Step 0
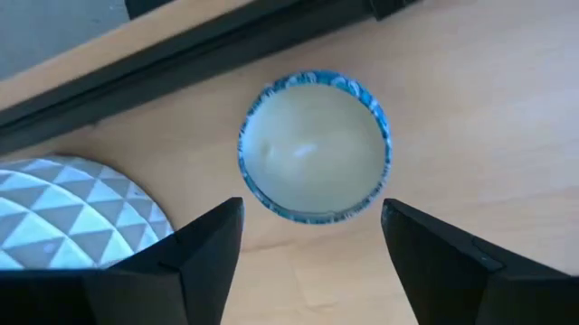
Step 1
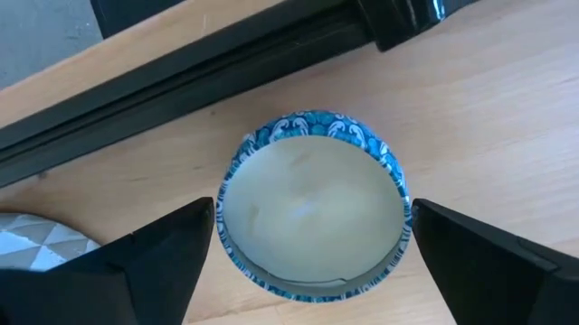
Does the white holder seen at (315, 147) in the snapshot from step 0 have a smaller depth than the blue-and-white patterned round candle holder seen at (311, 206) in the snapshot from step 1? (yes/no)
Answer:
no
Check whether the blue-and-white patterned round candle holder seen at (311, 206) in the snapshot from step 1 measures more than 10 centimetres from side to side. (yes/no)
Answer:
no
